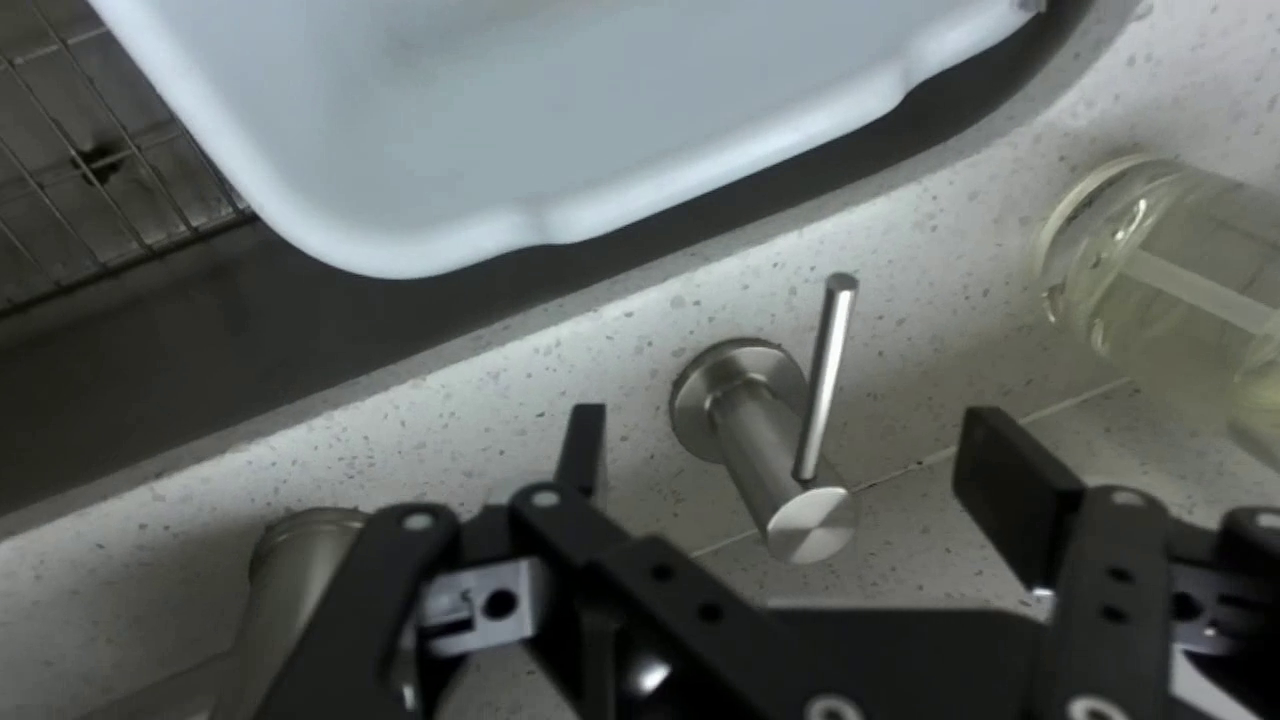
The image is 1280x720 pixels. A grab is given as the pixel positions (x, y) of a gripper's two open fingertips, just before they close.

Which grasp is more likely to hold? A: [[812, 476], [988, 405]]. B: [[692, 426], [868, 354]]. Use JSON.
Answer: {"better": "B", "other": "finger_hits_object"}

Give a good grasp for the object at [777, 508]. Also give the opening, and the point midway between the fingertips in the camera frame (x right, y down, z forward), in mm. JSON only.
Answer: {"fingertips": [[685, 457], [855, 410]], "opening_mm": 56, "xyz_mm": [40, 22, 230]}

